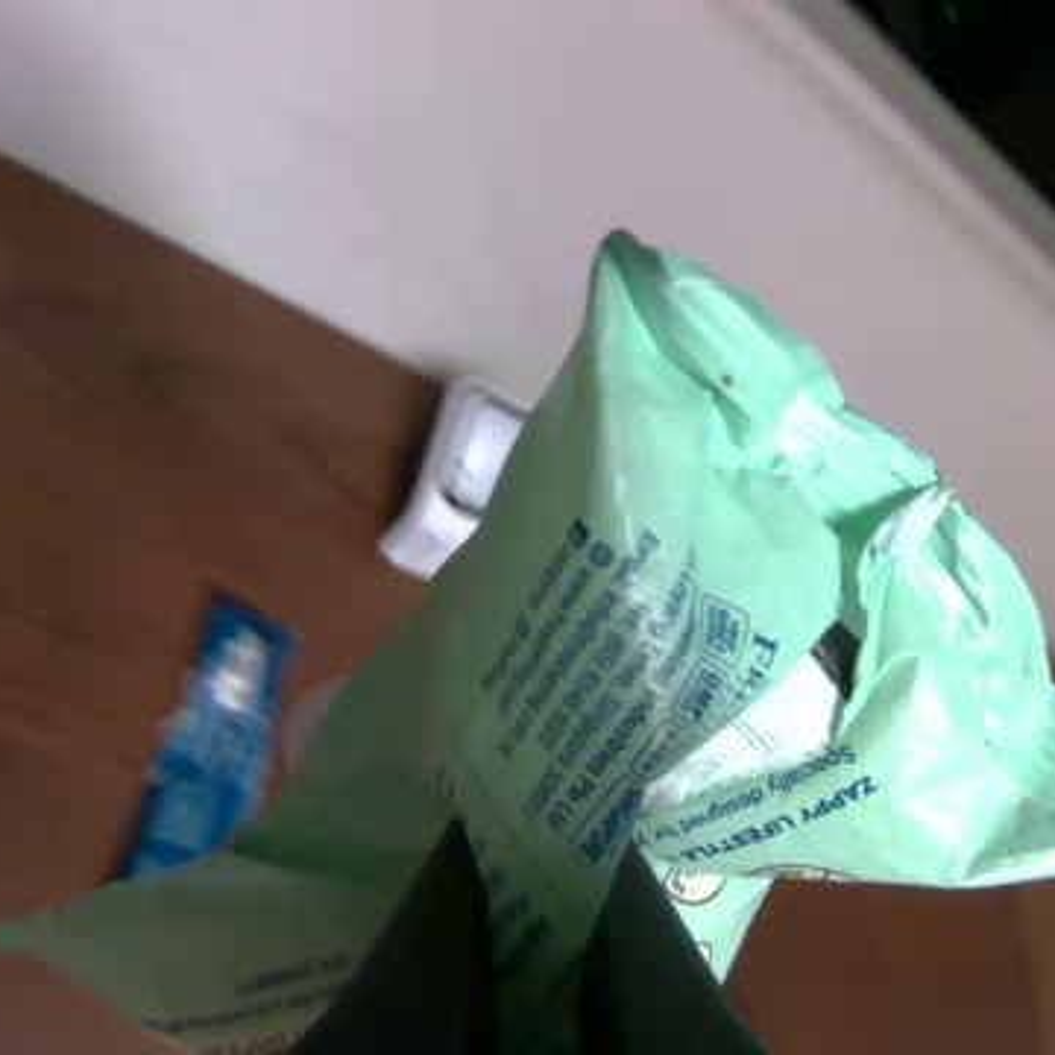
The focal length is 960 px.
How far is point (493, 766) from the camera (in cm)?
8.4
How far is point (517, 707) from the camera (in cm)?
8.4
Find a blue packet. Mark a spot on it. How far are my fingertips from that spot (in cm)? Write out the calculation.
Where the fingertips would meet: at (514, 866), depth ≈ 9.5 cm
Blue packet: at (206, 775), depth ≈ 54.0 cm
Forward = object depth - fingertip depth = 54.0 - 9.5 = 44.5 cm
Right of the fingertips ≈ -17.9 cm
Down from the fingertips ≈ 10.6 cm
Total distance = sqrt(forward^2 + right^2 + down^2) = sqrt(44.5^2 + (-17.9)^2 + 10.6^2) = 49.1 cm
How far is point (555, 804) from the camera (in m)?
0.079
